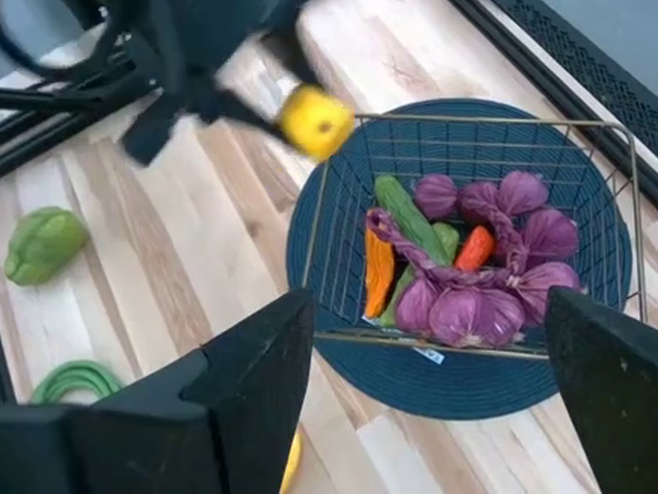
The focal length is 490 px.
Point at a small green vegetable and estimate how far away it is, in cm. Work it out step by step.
Location: (49, 237)
Edge pixels: (8, 277), (72, 213)
Size in pixels = √((72 - 8)² + (277 - 213)²) = 91 px
Physical size ≈ 10.4 cm
Distance from the camera = focal length × physical size / size in pixels = 490 × 10.4 / 91 = 56.0 cm
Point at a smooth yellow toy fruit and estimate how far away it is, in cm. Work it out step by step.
Location: (316, 118)
Edge pixels: (286, 100), (342, 142)
Size in pixels = √((342 - 286)² + (142 - 100)²) = 70 px
Physical size ≈ 4.7 cm
Distance from the camera = focal length × physical size / size in pixels = 490 × 4.7 / 70 = 32.9 cm
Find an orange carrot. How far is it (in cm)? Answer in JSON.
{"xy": [477, 247], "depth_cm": 51.6}
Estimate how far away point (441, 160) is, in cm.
59.5
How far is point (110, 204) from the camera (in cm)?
64.3
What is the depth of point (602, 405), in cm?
8.2
